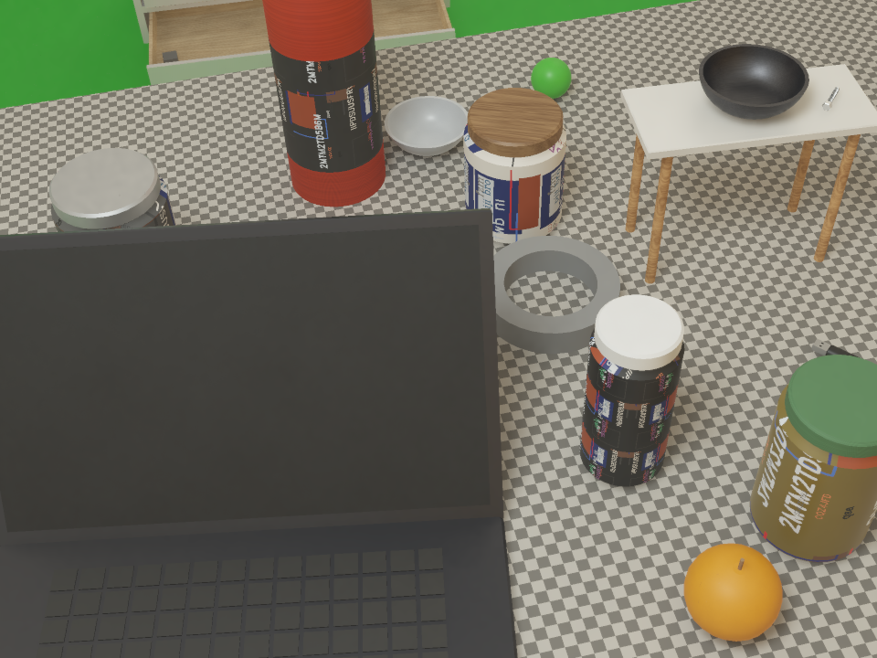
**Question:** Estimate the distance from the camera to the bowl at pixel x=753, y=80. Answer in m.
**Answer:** 0.901 m

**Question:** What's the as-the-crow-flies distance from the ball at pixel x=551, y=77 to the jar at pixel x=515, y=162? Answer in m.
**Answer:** 0.217 m

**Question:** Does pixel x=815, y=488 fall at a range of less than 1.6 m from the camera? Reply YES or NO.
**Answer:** YES

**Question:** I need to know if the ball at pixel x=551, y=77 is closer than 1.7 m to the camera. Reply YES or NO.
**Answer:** YES

